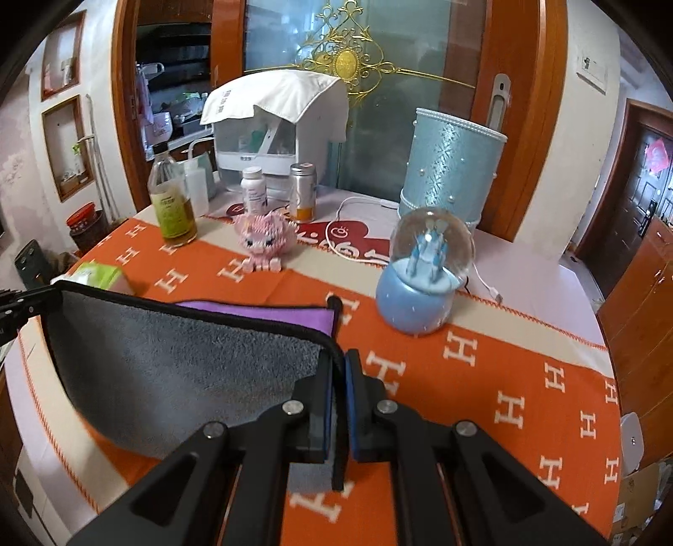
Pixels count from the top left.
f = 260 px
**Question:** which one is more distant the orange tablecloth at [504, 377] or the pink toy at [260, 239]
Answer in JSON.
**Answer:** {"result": "pink toy"}

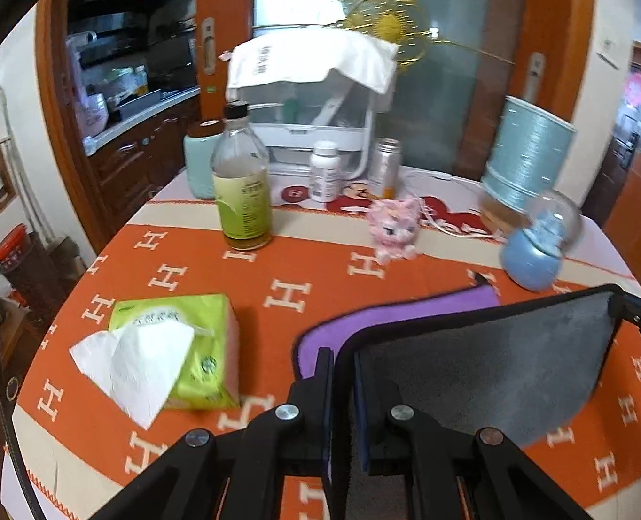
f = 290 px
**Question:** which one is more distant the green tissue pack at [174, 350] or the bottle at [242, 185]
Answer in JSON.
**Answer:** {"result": "bottle"}

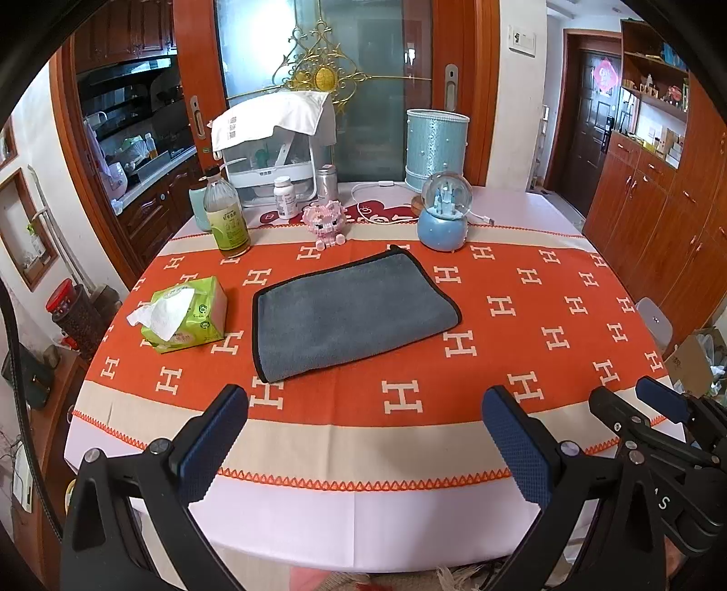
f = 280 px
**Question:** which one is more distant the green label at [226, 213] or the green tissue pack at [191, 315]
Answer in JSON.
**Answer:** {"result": "green label"}

